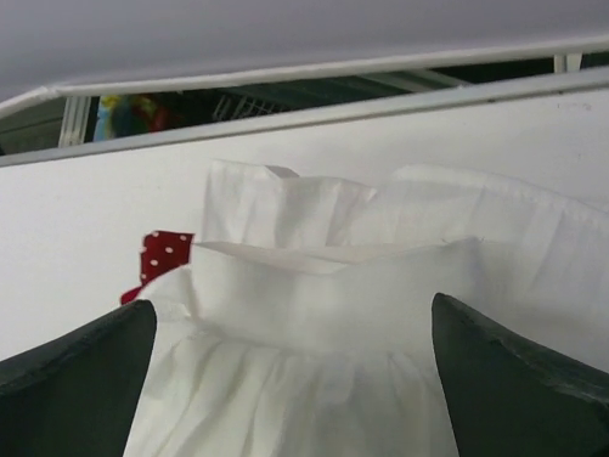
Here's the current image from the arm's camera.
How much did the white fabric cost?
Can't tell from the photo.
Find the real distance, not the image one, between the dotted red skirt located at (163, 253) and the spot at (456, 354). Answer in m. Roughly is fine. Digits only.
0.20
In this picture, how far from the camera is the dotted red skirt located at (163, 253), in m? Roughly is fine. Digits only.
0.29
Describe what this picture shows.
Gathered white fabric lies between two dark gripper fingers on a white surface, with a bit of red fabric with white dots beside it and a dark gap behind showing some blurry colorful items.
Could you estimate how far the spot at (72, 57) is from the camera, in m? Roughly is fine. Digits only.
0.41
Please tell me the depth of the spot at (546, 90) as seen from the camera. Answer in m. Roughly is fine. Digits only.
0.29
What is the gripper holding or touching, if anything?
The gripper's dark fingers are on either side of a bunched piece of white fabric and seem to be holding it.
